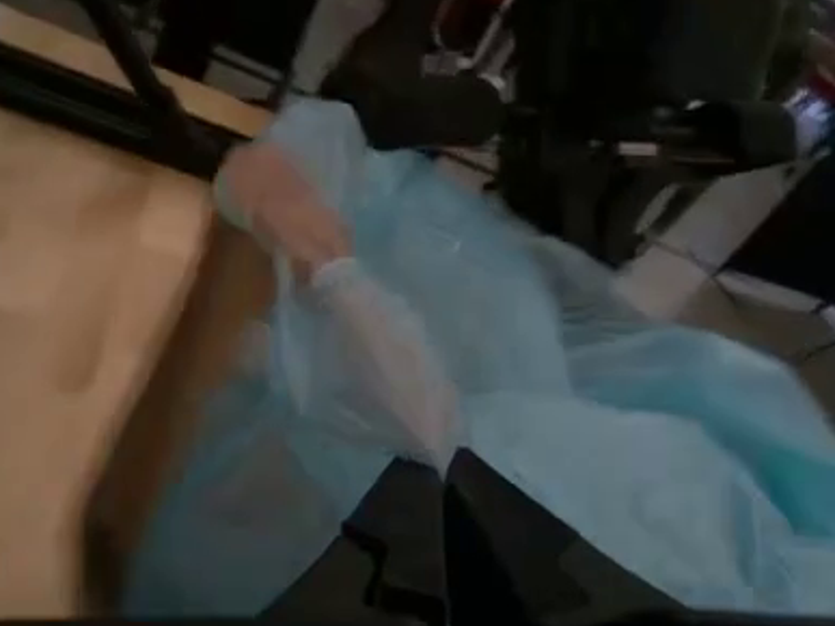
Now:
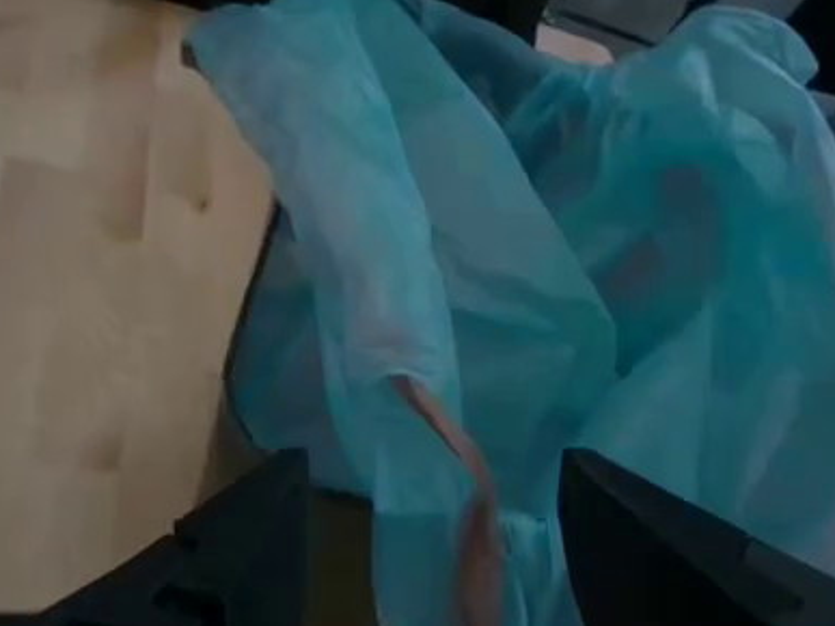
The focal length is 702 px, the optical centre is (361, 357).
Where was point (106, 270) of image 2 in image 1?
[46, 423]
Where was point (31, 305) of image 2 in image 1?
out of view
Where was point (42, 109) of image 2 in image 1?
[17, 257]
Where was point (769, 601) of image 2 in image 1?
on the gripper
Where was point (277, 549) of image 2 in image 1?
on the gripper
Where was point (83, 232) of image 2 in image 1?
[30, 381]
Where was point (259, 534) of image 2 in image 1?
on the gripper
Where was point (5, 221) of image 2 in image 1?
out of view
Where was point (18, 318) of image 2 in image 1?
out of view
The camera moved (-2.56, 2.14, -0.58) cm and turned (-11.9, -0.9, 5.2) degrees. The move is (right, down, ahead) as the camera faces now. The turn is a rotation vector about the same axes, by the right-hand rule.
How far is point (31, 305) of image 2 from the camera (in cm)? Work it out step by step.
Same point in image 1: out of view, so can't triangulate
Estimated depth ≈ 38.7 cm
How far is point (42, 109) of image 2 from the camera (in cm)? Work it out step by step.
Same point in image 1: (17, 257)
Lens distortion: small
Without the rotation = (17, 257) rotated by (11.9, 0.9, -5.2) degrees = (0, 136)
Disparity in x = 0 − 42 = -42 px
Pixels from centre = 0 − 361 = -361 px
Depth = (focal length × move right − pixels from centre × move ahead) ÷ disparity = (702 × (-2.56) − (-361) × (-0.58)) ÷ (-42) = (-1797.12 − 209.38) ÷ (-42) = -2006.5 ÷ (-42) = 47.8 cm
